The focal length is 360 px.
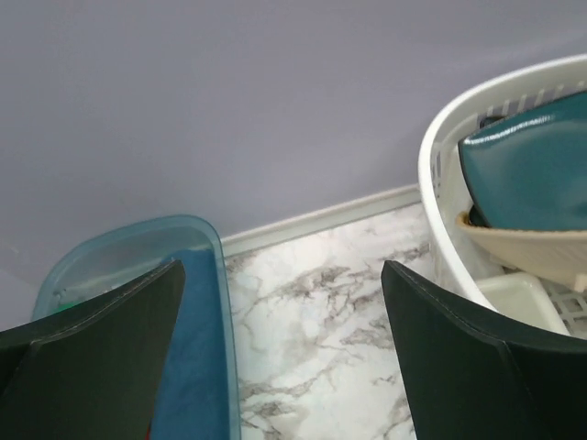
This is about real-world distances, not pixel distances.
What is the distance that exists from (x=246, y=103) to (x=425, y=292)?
0.337 meters

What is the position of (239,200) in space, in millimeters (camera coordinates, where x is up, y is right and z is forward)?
(34, -79, 506)

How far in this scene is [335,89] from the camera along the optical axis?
1.316ft

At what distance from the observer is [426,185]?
327 millimetres

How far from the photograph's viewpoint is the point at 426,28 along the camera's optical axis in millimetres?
367

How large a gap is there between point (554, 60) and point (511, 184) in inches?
7.34

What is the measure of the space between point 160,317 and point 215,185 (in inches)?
14.32

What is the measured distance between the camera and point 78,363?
8.0cm

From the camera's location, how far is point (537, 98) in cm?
44.4

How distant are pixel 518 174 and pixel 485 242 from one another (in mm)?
114

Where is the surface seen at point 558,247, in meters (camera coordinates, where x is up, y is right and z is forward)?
(-0.016, 0.189, 0.256)

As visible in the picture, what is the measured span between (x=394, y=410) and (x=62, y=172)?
45.6 cm

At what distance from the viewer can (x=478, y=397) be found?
0.235ft

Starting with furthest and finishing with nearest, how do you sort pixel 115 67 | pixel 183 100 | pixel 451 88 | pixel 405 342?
pixel 451 88 > pixel 183 100 > pixel 115 67 > pixel 405 342

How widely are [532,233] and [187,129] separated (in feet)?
1.136

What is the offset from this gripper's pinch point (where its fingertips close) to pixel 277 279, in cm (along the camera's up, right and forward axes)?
(-5.7, -1.9, 35.1)

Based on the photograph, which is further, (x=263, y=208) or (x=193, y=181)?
(x=263, y=208)

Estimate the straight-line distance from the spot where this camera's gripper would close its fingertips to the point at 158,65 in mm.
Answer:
285

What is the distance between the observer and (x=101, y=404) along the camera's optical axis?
0.089 m

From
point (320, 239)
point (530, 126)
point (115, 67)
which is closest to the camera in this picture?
point (115, 67)

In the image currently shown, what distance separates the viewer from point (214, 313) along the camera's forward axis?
0.418 metres

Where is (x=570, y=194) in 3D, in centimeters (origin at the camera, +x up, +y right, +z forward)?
(2.9, 27.2, 35.1)

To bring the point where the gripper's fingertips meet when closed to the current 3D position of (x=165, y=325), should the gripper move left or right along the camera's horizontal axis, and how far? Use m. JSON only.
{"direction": "left", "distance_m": 0.041}

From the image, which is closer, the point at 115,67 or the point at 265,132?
the point at 115,67

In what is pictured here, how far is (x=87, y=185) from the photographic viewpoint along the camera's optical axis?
0.433 metres

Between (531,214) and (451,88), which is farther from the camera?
(451,88)

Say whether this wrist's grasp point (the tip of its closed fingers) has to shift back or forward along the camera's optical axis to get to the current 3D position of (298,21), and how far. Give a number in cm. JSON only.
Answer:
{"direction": "forward", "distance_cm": 18.7}
